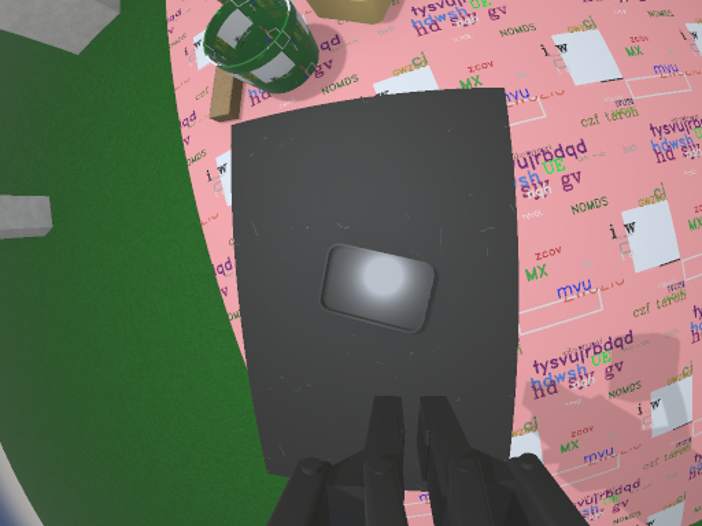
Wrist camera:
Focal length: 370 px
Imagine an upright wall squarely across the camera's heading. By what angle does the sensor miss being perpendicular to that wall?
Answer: About 17°
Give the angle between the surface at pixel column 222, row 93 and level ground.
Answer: About 1°
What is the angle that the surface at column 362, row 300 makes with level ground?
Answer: About 0°
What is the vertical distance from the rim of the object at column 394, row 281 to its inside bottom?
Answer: About 0.008 m
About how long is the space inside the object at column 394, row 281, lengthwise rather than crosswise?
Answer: About 0.087 m
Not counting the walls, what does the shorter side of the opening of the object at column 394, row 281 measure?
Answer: About 0.056 m
